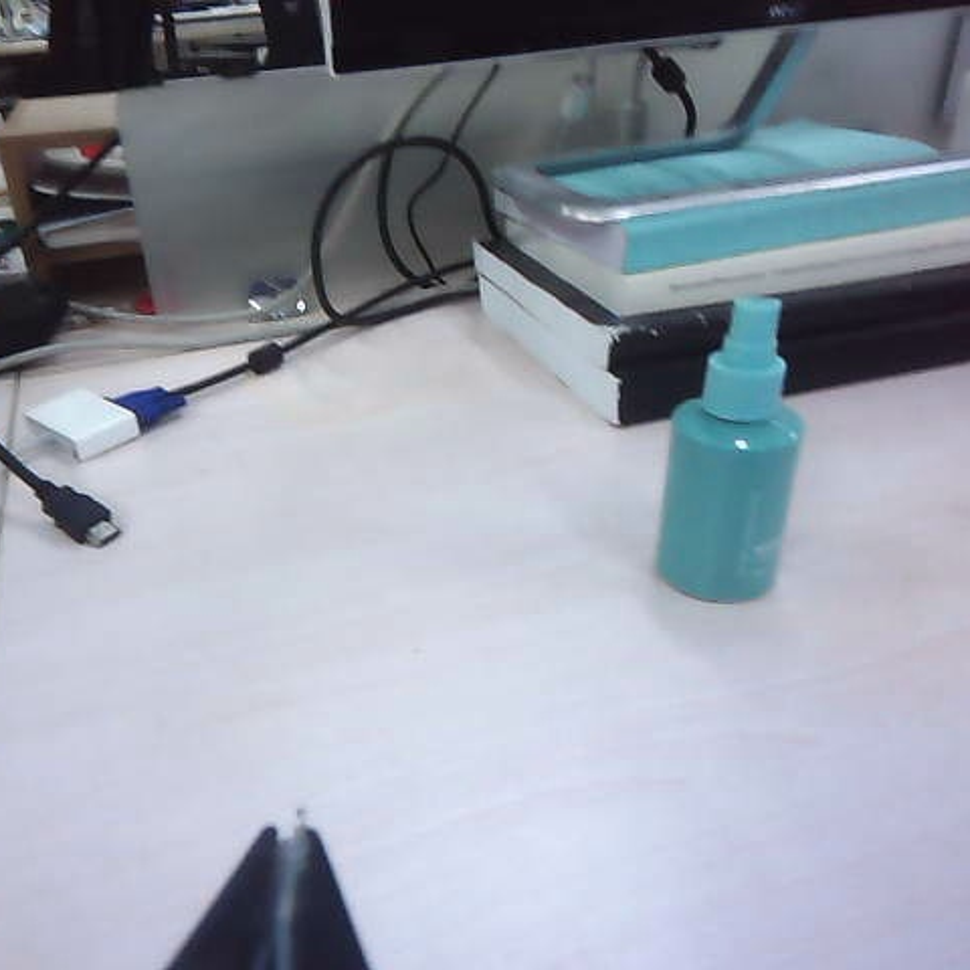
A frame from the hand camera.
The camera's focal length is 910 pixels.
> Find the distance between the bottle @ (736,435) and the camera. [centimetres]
33.1 centimetres.
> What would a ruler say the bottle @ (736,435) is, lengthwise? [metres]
0.117 metres.
